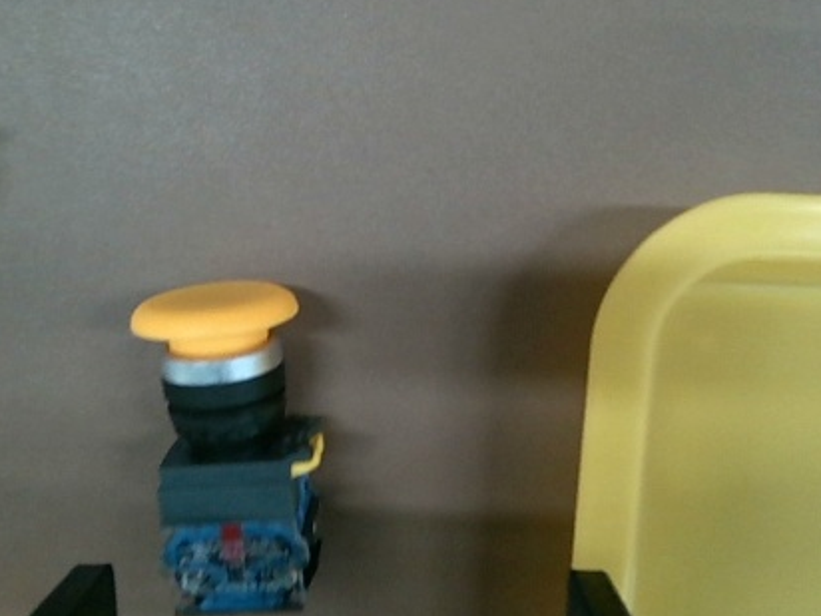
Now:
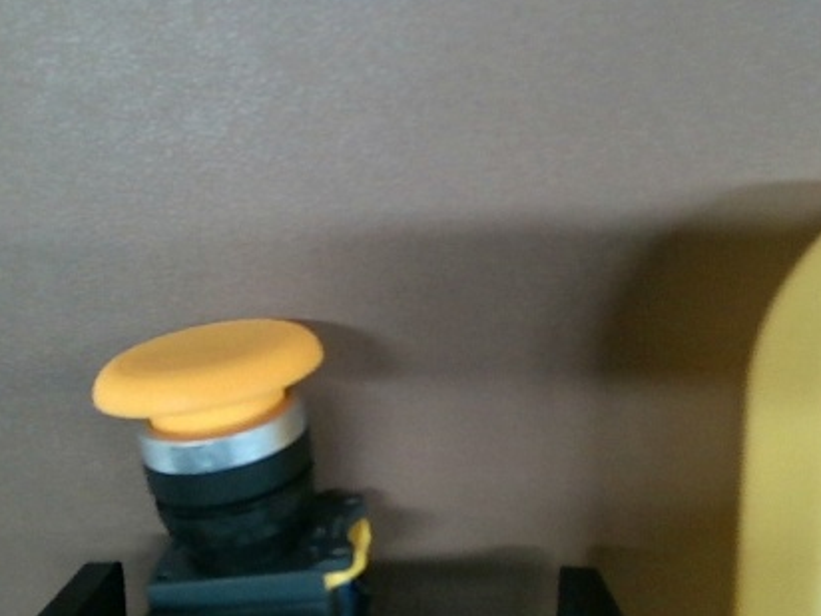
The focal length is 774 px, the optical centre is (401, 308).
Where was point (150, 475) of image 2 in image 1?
[166, 385]
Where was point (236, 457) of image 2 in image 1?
[232, 375]
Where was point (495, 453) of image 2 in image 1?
[419, 392]
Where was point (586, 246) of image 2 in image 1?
[493, 243]
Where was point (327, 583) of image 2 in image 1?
[292, 471]
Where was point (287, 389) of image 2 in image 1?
[271, 330]
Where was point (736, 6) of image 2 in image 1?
[607, 80]
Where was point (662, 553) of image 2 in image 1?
[537, 472]
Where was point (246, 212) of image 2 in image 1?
[244, 201]
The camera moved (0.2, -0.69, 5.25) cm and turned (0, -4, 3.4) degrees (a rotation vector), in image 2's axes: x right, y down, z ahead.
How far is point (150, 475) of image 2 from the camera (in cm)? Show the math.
Match in image 1: (166, 385)
Lens distortion: small
Corrected for the turn = (166, 385) rotated by (0, 4, -3.4) degrees = (229, 396)
Shift in x = 229 − 150 = 79 px
Pixels from centre = 229 − 401 = -172 px
Depth = (focal length × move right − pixels from centre × move ahead) / shift = (774 × 0.2 − (-172) × 5.25) / 79 = (154.8 − (-903)) / 79 = 1057.8 / 79 = 13.4 cm
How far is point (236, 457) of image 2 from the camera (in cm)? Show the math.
Match in image 1: (232, 375)
Lens distortion: small
Corrected for the turn = (232, 375) rotated by (0, 4, -3.4) degrees = (292, 382)
Shift in y = 382 − 457 = -75 px
Pixels from centre = 382 − 308 = 74 px
Depth = (focal length × move down − pixels from centre × move ahead) / shift = (774 × (-0.69) − 74 × 5.25) / (-75) = (-534.06 − 388.5) / (-75) = -922.56 / (-75) = 12.3 cm
